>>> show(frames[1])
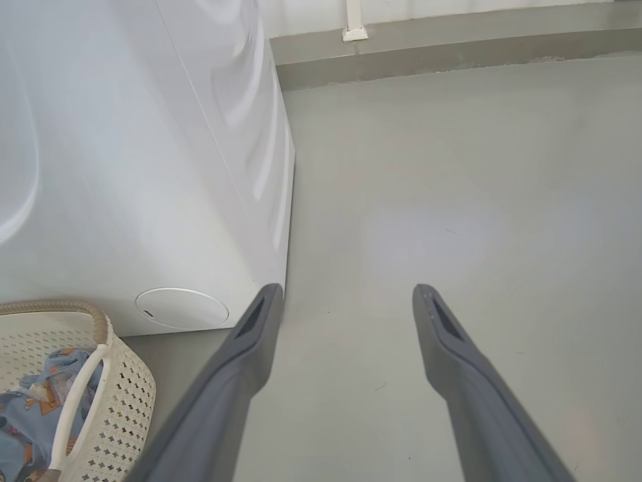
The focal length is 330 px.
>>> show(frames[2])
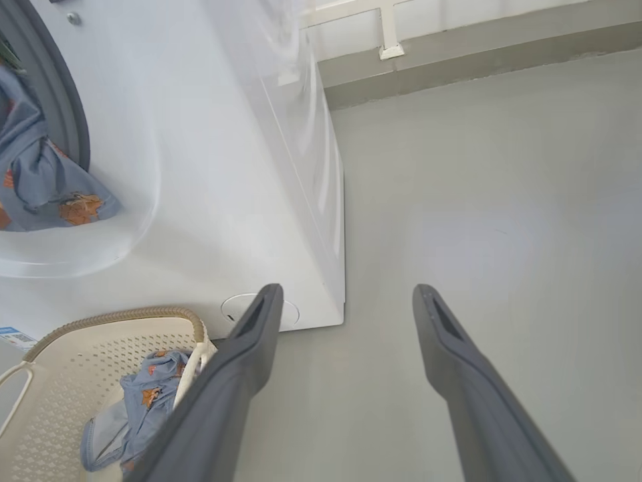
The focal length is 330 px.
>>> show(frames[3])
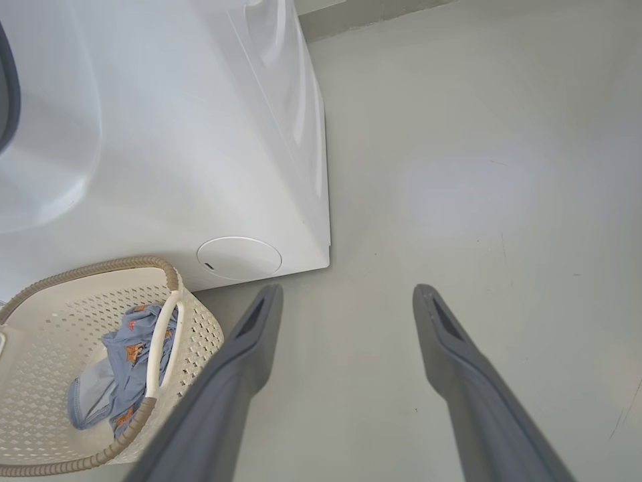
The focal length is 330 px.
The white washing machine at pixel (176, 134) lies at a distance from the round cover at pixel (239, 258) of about 190 mm.
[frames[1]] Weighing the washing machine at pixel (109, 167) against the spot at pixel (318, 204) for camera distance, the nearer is the washing machine at pixel (109, 167).
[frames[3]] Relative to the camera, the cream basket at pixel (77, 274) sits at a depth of 427 mm.
